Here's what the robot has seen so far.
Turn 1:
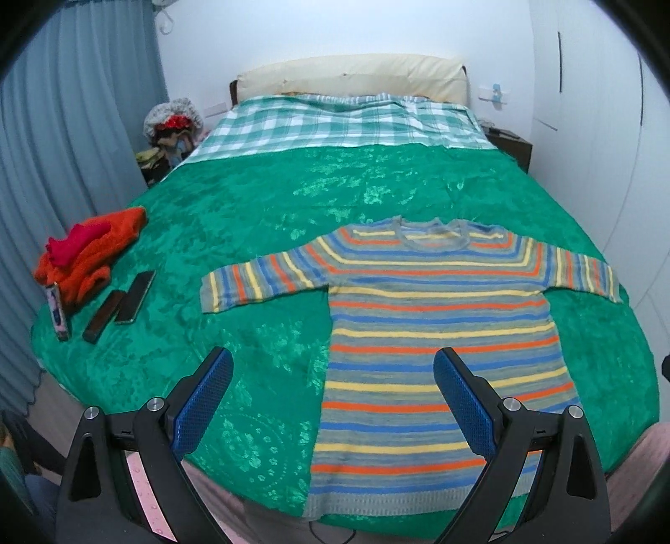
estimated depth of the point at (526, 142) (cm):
118.7
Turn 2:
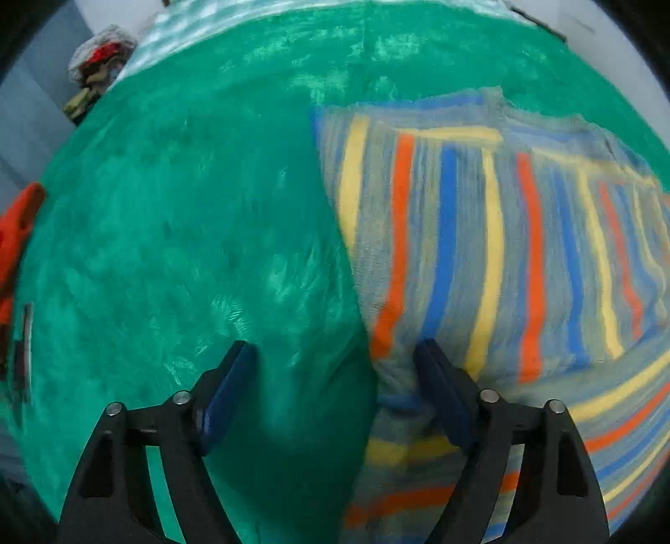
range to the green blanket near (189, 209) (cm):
14.7
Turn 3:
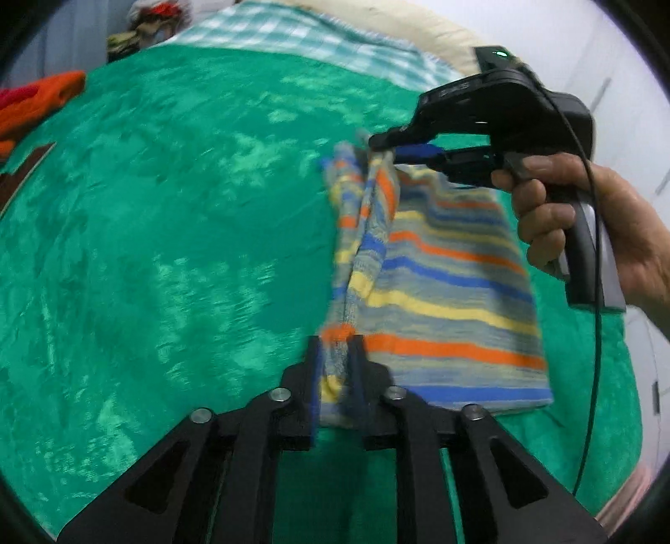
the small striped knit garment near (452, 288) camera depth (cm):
16.7
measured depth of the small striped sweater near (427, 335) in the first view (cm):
33.2
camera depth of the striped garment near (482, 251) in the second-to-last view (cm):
9.9
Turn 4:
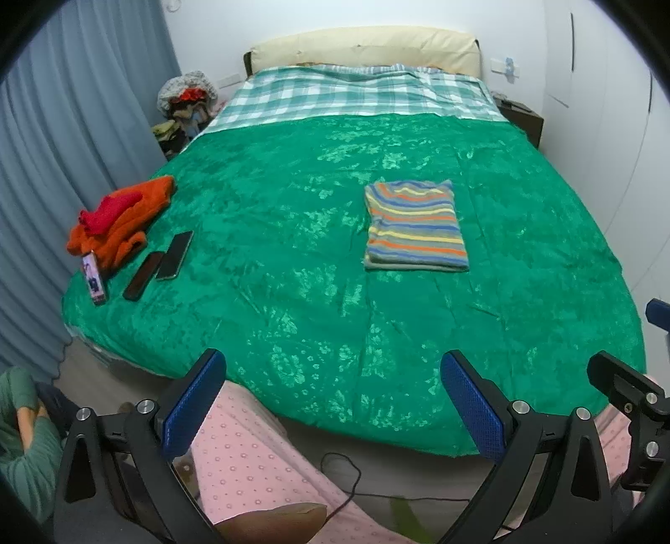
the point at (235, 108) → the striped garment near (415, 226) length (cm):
153.5
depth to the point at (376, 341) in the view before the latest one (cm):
13.4
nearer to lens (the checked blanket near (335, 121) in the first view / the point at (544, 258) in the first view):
point at (544, 258) in the first view
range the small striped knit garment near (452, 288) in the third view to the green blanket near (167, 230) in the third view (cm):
20.4
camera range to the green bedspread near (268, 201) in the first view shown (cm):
67.8
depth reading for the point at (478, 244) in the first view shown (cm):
45.7
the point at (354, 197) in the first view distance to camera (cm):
64.2
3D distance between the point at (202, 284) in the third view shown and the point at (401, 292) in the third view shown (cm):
12.0
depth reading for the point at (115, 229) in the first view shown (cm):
58.3
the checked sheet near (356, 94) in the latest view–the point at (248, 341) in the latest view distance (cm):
140.1
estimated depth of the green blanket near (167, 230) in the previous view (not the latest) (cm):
15.2
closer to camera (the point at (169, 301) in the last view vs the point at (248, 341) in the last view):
point at (248, 341) in the last view
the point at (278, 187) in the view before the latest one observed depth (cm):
20.5
